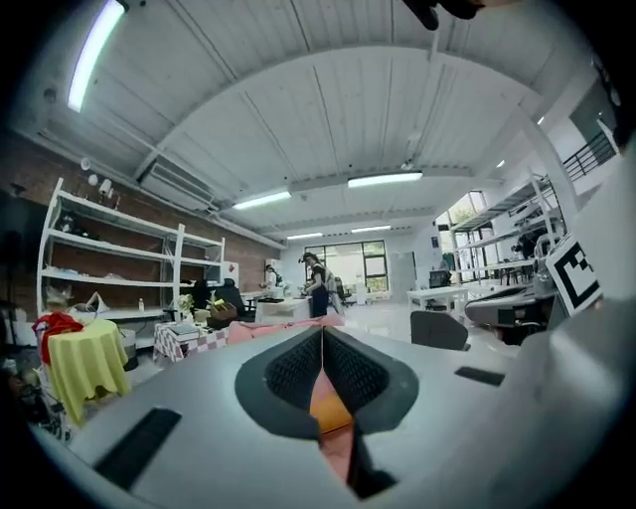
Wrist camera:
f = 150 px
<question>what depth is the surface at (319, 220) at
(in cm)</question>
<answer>439 cm</answer>
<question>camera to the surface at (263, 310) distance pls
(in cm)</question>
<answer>184 cm</answer>
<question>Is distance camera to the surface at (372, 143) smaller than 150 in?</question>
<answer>Yes</answer>
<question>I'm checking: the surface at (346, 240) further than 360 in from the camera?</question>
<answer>No</answer>
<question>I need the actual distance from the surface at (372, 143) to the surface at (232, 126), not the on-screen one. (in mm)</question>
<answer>1807 mm</answer>
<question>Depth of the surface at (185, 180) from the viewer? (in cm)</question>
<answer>177 cm</answer>
